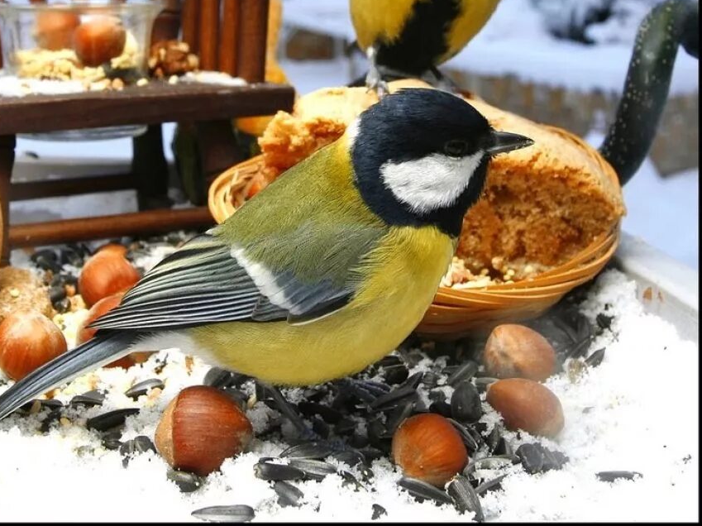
**i need the depth for the sunflower seed at pixel [226, 514]**
Roughly 30.6 cm

**Relative to the wicker basket at pixel [462, 301], how far back does the glass bowl at pixel [76, 38] sit?**
Roughly 10.5 cm

**Tell me how far into the scene the hazelnut at pixel [202, 429] sits, measured from the camera.**
Roughly 31.9 cm

**depth of the surface at [331, 14] relative to the surface at [174, 101], how much more**
Roughly 7.0 cm

**How far do you reckon the wicker basket at pixel [462, 301] is from the hazelnut at pixel [202, 429]?**
Roughly 8.0 cm

**Can you estimate how far the surface at [346, 313] is from the sunflower seed at pixel [226, 514]?**
Roughly 4.9 cm

**Is the gap between the camera and the surface at [649, 212] smaller than 100 cm?**
Yes

**Estimate how far from the lens the surface at [346, 313] is.**
Roughly 31.4 cm

